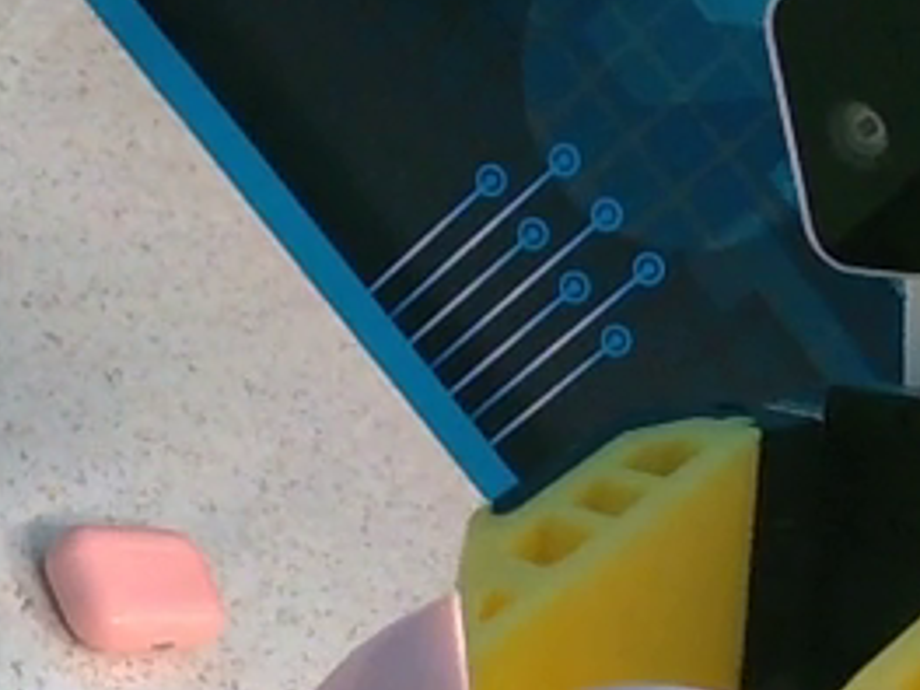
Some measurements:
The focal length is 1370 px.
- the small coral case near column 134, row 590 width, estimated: 0.05 meters
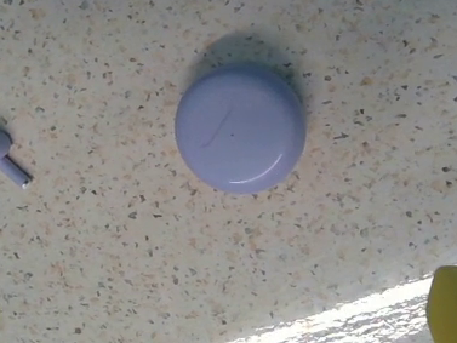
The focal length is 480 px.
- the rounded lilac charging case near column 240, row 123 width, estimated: 0.05 meters
